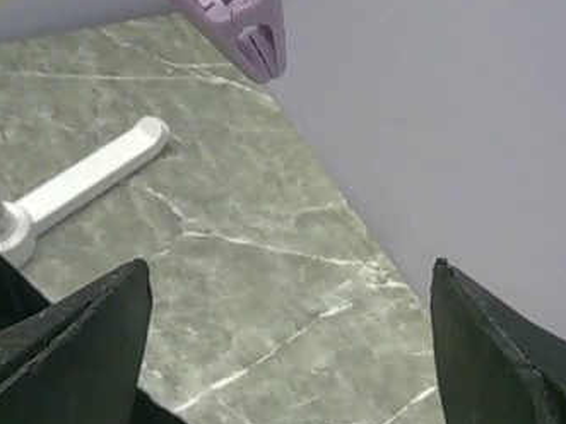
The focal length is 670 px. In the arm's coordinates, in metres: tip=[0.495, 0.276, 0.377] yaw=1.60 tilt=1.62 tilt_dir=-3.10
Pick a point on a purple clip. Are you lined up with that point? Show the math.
Purple clip: pixel (235, 7)
Going straight down, the gripper lands: below the picture
Offset right in the picture ~ -0.018 m
Offset up in the picture ~ 0.055 m
Picture right, in the arm's axes = (cos(yaw), sin(yaw)) = (cos(1.60), sin(1.60)) = (-0.029, 1.000)
Picture up, in the arm's axes = (-sin(yaw), cos(yaw)) = (-1.000, -0.029)
Move = offset right * picture right + offset up * picture up = -0.018 * (-0.029, 1.000) + 0.055 * (-1.000, -0.029) = (-0.054, -0.020) m
Goal = tip + move = (0.495, 0.276) + (-0.054, -0.020) = (0.441, 0.256) m
Length of the move = sqrt((-0.054)**2 + (-0.020)**2) = 0.058 m
Lined up (within 0.02 m)? 0.058 >= 0.02, so no
